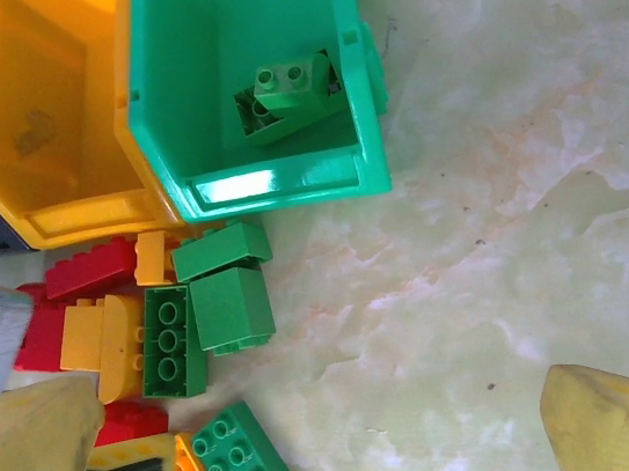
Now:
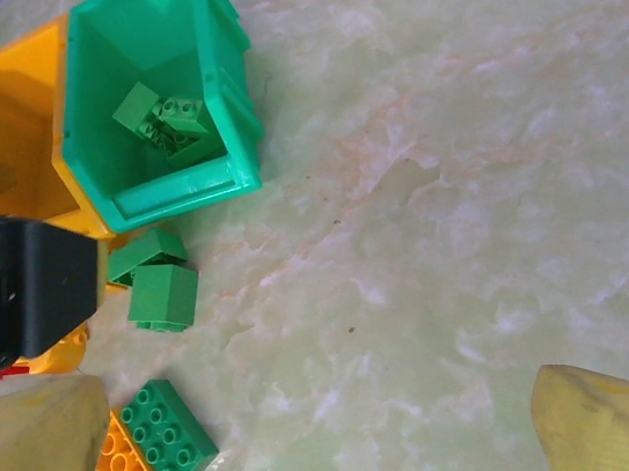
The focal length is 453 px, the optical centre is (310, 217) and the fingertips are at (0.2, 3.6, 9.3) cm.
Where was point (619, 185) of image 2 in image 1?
out of view
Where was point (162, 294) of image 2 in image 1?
[246, 304]
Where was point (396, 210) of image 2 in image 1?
[567, 239]
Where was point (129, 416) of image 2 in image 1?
[203, 448]
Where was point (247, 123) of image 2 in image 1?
[380, 99]
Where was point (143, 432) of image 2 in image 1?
[220, 470]
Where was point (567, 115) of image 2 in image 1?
out of view
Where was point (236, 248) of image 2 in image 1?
[339, 253]
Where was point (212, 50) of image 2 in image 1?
out of view
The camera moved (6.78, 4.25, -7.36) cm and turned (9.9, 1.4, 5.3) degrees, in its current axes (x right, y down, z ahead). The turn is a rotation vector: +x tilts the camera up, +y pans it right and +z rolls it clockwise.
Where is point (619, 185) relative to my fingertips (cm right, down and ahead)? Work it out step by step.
Match in image 1: out of view, so can't triangulate
Depth ≈ 25.1 cm
Right of the camera ≈ 17.4 cm
Down from the camera ≈ -1.8 cm
Offset = (right, down, depth) - fingertips = (17.4, -1.8, 25.1) - (0.2, 3.6, 9.3) = (17.2, -5.4, 15.8) cm
Between the fingers? no
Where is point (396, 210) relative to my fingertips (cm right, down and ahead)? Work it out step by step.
Match in image 1: (567, 239)
Lens distortion: small
With the camera's turn undone = (567, 239) rotated by (-9.9, -1.4, -5.3) degrees = (562, 294)
Shift in x = 562 - 396 = 166 px
Pixels from centre = 562 - 310 = 252 px
Depth = (focal length · move right - pixels from centre · move ahead) / shift = (453 · 6.78 - 252 · (-7.36)) / 166 = (3071.34 - (-1854.72)) / 166 = 4926.06 / 166 = 29.7 cm
Right of the camera = (x - centre x) · depth / focal length = (396 - 310) · 29.7 / 453 = 5.6 cm
Down from the camera = (y - centre y) · depth / focal length = (210 - 217) · 29.7 / 453 = -0.5 cm
Offset = (right, down, depth) - fingertips = (5.6, -0.5, 29.7) - (0.2, 3.6, 9.3) = (5.4, -4.1, 20.4) cm
Between the fingers? no
